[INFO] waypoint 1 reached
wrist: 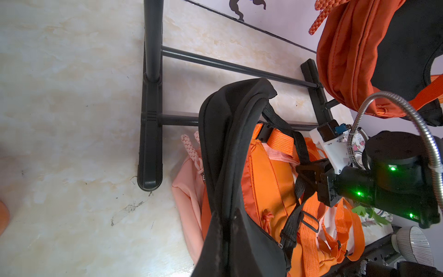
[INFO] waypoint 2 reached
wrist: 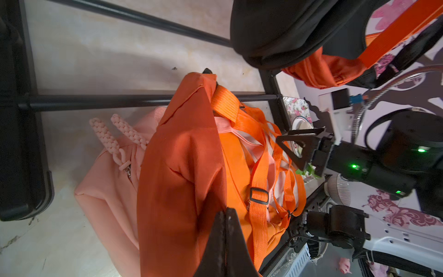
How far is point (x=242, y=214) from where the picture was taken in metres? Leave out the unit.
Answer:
0.323
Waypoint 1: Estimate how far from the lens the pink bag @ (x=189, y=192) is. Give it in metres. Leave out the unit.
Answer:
0.259
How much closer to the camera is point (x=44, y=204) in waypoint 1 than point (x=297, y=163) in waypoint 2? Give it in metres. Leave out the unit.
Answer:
0.092
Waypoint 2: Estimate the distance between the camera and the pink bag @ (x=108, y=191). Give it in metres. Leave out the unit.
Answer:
0.191
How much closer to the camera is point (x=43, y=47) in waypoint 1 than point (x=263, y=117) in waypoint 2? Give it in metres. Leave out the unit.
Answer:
0.155
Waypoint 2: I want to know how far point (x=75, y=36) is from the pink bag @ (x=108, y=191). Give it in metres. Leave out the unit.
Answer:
0.235
